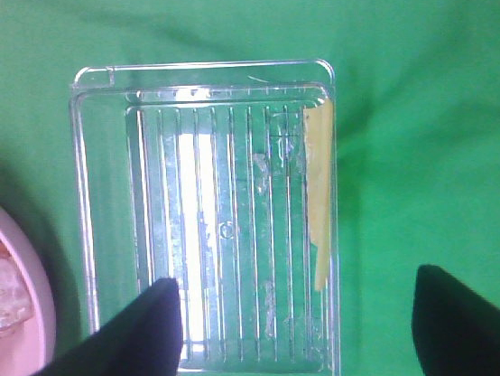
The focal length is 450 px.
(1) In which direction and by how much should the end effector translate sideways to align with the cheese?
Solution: 2.1 cm to the right
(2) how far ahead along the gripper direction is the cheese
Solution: 14.6 cm
